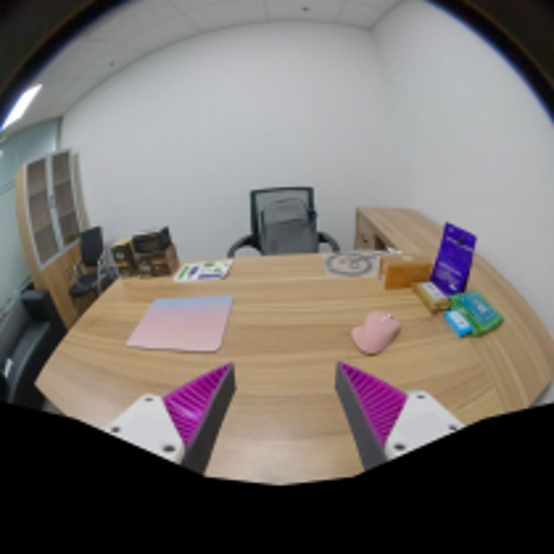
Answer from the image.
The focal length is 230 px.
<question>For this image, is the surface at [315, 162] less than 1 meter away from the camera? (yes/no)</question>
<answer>no</answer>
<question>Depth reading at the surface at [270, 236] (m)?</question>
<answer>The surface at [270, 236] sits 1.36 meters from the camera.</answer>
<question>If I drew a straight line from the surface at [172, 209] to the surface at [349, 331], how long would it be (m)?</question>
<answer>The distance from the surface at [172, 209] to the surface at [349, 331] is 1.97 meters.</answer>
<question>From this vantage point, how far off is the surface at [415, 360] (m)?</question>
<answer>The image puts the surface at [415, 360] at a depth of 0.37 meters.</answer>
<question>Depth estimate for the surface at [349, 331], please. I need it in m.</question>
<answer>The camera's distance to the surface at [349, 331] comes out to 0.47 meters.</answer>
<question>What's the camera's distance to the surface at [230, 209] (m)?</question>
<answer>Along the camera's viewing axis, the surface at [230, 209] is 1.90 meters out.</answer>
